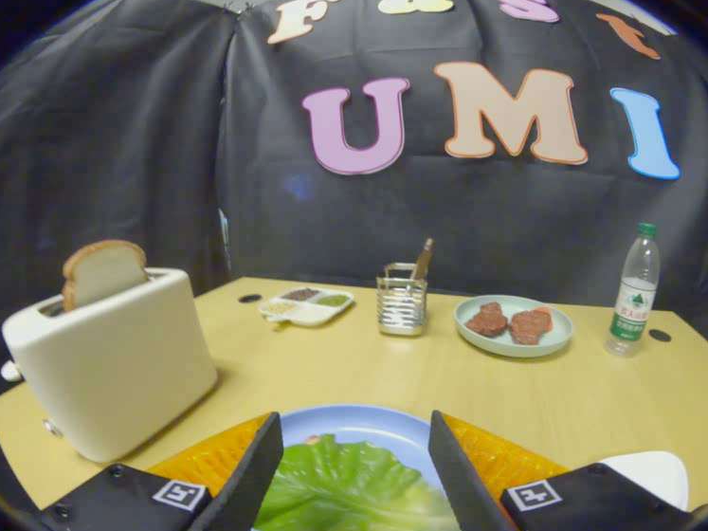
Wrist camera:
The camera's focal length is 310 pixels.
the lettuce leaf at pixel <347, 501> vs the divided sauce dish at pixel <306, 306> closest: the lettuce leaf
